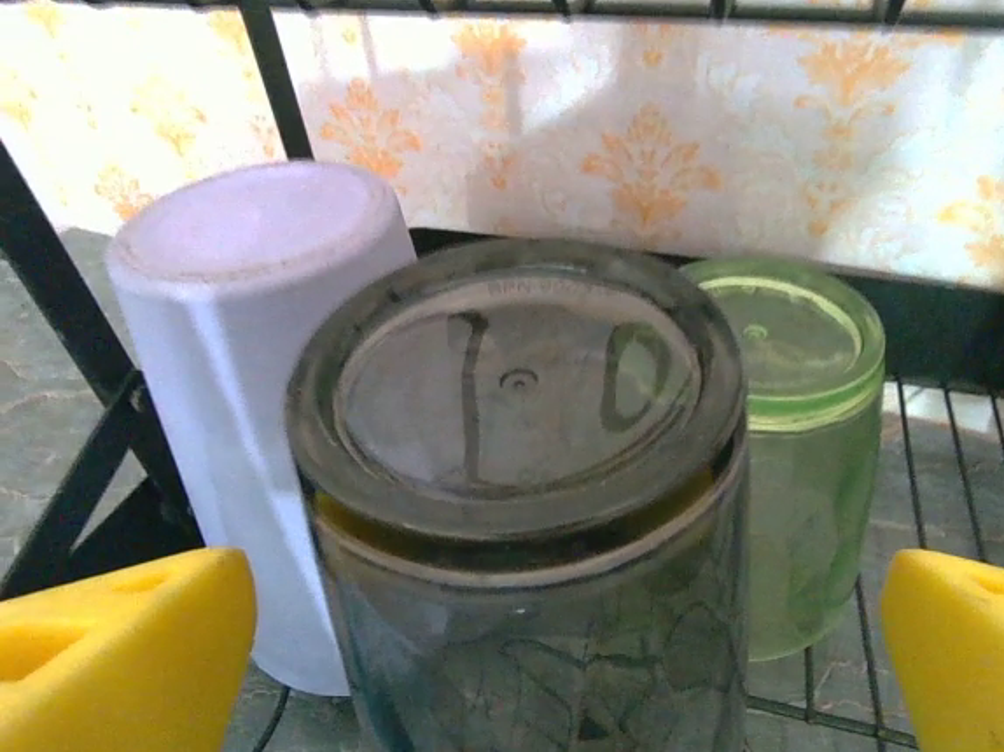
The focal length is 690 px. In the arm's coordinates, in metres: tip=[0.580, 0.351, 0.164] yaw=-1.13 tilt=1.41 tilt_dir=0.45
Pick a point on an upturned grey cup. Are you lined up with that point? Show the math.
Upturned grey cup: pixel (518, 420)
Spot straight below the gripper: (569, 583)
Error right in the image ≈ -0.005 m
Error up in the image ≈ 0.006 m
Image right, in the arm's axes = (cos(yaw), sin(yaw)) = (cos(-1.13), sin(-1.13)) = (0.427, -0.904)
Image up, in the arm's axes = (-sin(yaw), cos(yaw)) = (0.904, 0.427)
Move = error right * image right + error up * image up = -0.005 * (0.427, -0.904) + 0.006 * (0.904, 0.427) = (0.003, 0.007) m
New position = tip + move = (0.580, 0.351) + (0.003, 0.007) = (0.583, 0.358) m
Distance to move = sqrt(0.003^2 + 0.007^2) = 0.008 m
Lined up (within 0.02 m)? 0.008 < 0.02, so yes
